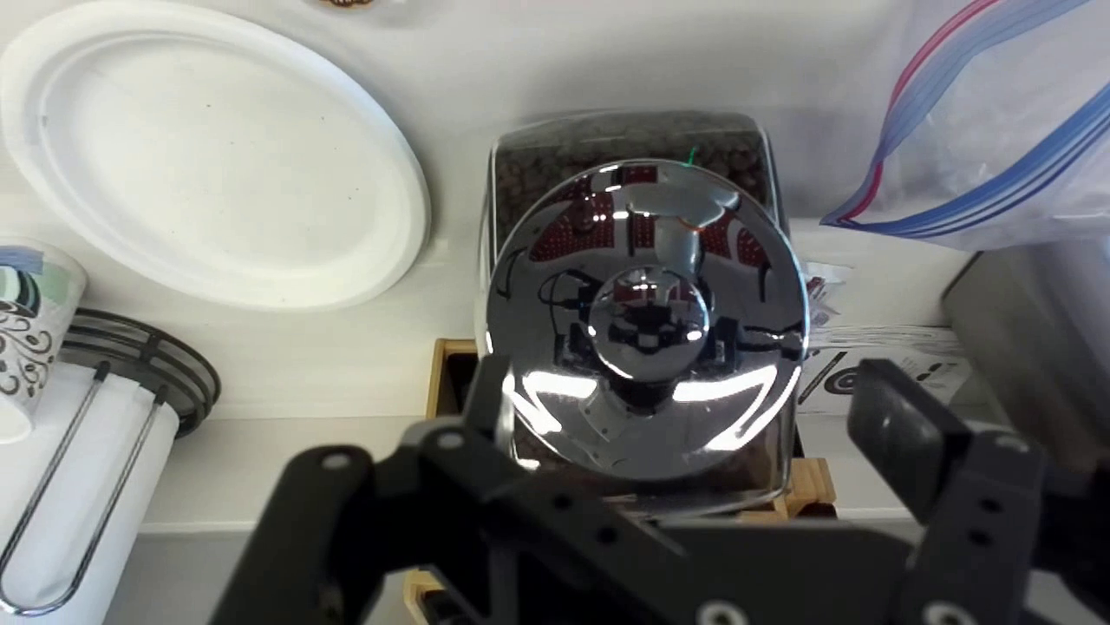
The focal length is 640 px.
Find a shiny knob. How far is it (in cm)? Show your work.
Position in the image: (649, 315)
Opposite edges: (591, 305), (703, 342)
Size in the image = sqrt((703 - 591)**2 + (342 - 305)**2) = 118 px
Physical size ~ 4.4 cm
Depth = focal length * physical size / size in the image = 640 * 4.4 / 118 = 23.9 cm
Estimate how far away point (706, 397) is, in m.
0.236
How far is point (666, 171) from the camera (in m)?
0.247
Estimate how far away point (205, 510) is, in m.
0.578
